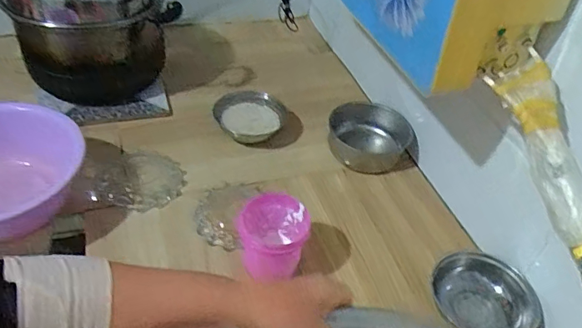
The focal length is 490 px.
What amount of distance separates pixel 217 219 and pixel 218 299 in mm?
391

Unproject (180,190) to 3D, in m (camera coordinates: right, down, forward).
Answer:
(-0.181, 0.044, 0.800)

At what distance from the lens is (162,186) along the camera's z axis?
0.799m

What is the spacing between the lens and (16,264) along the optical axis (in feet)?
1.122

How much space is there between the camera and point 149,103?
0.961m

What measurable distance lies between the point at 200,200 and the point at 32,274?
443mm

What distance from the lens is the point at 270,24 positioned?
1.311 meters

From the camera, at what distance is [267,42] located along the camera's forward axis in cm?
130.2

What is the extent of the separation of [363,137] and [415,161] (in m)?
0.120

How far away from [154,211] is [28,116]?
24.4 centimetres

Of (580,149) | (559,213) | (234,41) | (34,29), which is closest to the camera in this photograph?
(559,213)

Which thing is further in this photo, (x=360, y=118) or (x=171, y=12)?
(x=360, y=118)

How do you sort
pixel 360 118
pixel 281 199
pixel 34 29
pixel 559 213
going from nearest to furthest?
pixel 559 213
pixel 281 199
pixel 34 29
pixel 360 118

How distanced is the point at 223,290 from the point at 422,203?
0.608 metres

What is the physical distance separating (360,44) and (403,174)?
0.457 metres

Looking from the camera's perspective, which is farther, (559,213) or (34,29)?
(34,29)

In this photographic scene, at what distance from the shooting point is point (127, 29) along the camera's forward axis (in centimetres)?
86.2

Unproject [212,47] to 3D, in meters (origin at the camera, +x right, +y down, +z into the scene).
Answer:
(-0.197, -0.290, 1.227)

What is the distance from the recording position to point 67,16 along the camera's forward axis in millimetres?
844

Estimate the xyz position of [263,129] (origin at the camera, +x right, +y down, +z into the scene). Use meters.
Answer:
(-0.052, -0.063, 0.907)

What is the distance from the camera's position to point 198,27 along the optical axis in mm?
1195

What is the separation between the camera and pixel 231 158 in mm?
880
